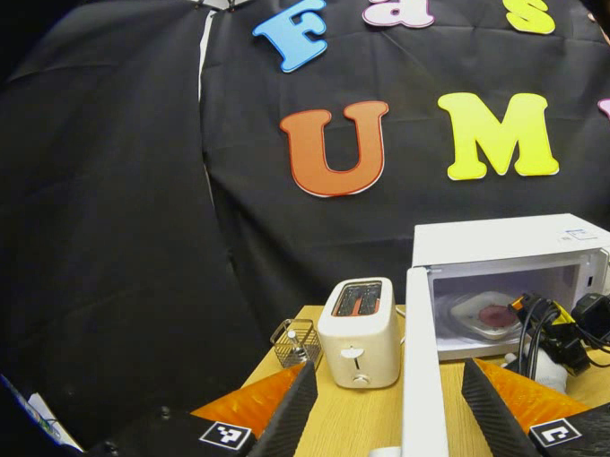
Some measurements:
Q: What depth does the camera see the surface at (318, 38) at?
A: 71.5 cm.
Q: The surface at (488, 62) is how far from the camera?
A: 58.2 cm.
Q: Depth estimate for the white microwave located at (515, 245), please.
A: 36.1 cm.
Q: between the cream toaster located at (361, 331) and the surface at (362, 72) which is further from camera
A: The surface at (362, 72).
